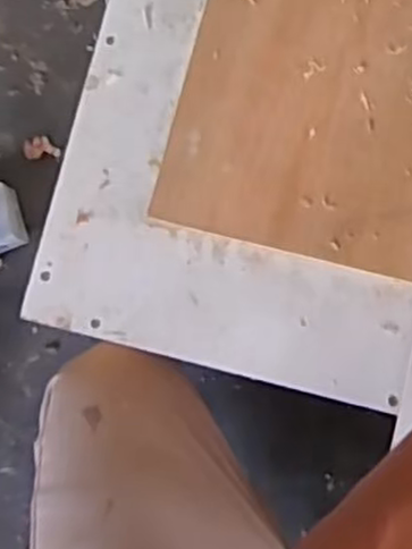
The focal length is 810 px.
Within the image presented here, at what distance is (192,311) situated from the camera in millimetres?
559

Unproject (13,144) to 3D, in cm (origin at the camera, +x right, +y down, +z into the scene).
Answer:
(-19.1, -13.1, 82.8)

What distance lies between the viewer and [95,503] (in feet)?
1.915

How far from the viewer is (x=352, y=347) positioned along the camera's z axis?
54.0 cm

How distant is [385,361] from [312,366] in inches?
1.90

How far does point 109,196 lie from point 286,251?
13.1cm

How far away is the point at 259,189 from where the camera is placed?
53.7 cm

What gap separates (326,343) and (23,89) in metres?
0.450

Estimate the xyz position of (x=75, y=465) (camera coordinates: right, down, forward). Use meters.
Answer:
(-0.088, 0.131, 0.603)

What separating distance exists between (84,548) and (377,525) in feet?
0.888

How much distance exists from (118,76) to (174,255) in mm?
134

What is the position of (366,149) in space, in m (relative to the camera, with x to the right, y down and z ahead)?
(0.107, -0.084, 0.529)

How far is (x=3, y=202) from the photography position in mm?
785

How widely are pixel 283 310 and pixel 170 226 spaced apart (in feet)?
0.316

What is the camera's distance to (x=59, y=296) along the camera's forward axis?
575 mm

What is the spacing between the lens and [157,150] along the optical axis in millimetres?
567

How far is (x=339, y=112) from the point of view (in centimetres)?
53.3

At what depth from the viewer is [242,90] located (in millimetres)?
543
